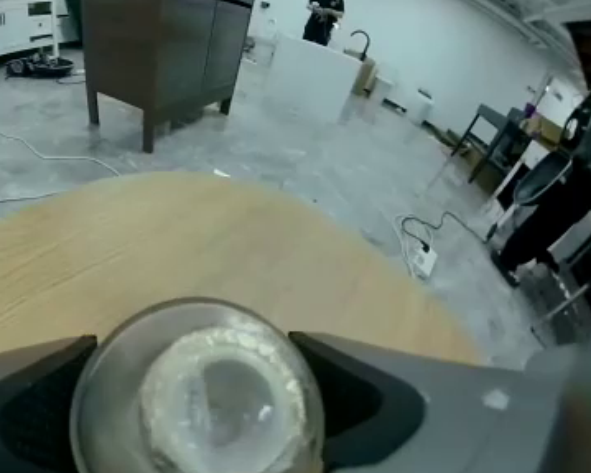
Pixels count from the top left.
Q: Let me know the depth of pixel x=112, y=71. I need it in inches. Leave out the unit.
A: 28
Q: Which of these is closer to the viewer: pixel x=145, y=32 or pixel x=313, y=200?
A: pixel x=145, y=32
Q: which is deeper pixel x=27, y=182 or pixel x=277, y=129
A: pixel x=277, y=129
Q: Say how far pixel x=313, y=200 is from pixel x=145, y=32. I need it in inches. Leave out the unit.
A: 39
